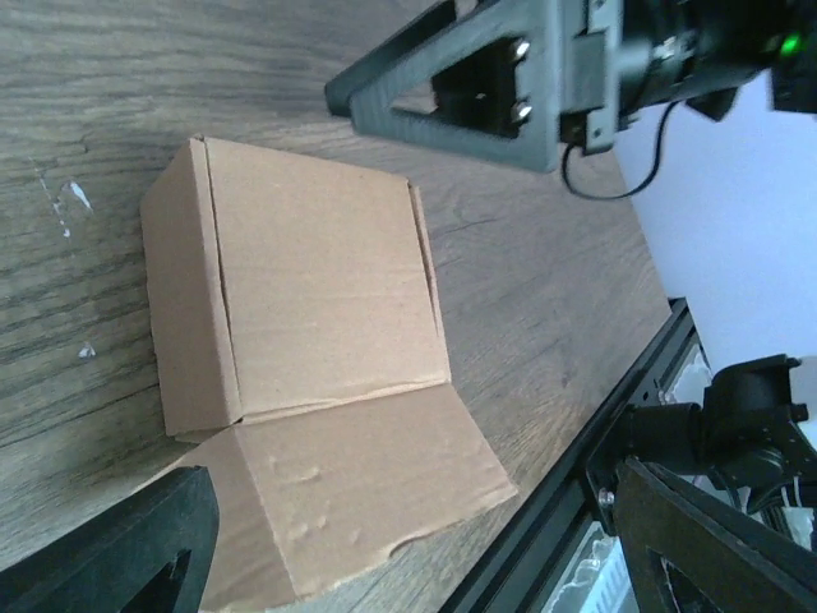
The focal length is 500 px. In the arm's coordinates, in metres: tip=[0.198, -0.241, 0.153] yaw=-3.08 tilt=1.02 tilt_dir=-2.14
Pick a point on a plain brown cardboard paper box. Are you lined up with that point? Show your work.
Plain brown cardboard paper box: pixel (299, 339)
Spot straight below the gripper: (239, 489)
Error right in the image ≈ 0.020 m
Error up in the image ≈ 0.051 m
Image right, in the arm's axes = (cos(yaw), sin(yaw)) = (cos(-3.08), sin(-3.08)) = (-0.998, -0.062)
Image up, in the arm's axes = (-sin(yaw), cos(yaw)) = (0.062, -0.998)
Move = error right * image right + error up * image up = 0.020 * (-0.998, -0.062) + 0.051 * (0.062, -0.998) = (-0.017, -0.052) m
New position = tip + move = (0.198, -0.241) + (-0.017, -0.052) = (0.181, -0.293) m
Distance to move = sqrt((-0.017)^2 + (-0.052)^2) = 0.055 m
Lined up (within 0.02 m)? 0.055 >= 0.02, so no
